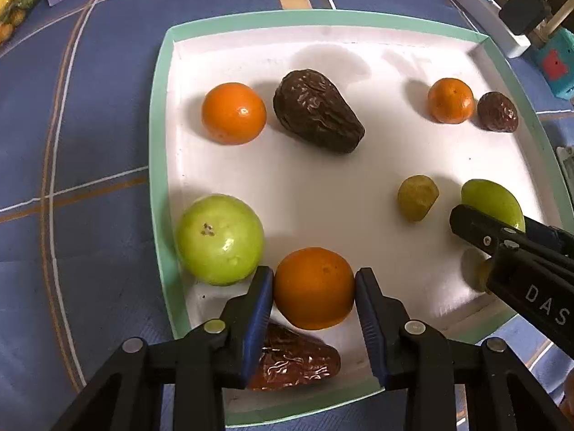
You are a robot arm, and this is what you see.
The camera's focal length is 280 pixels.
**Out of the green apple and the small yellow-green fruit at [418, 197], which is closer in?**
The green apple.

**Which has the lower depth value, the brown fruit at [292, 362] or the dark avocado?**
The brown fruit.

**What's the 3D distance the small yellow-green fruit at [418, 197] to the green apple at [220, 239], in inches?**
About 4 inches.

